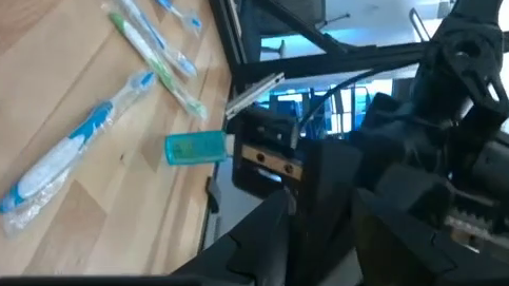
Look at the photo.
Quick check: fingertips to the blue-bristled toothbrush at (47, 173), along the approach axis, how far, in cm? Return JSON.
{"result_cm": 9.2}
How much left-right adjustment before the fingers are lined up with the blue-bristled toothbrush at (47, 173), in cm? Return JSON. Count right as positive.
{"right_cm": -16.2}
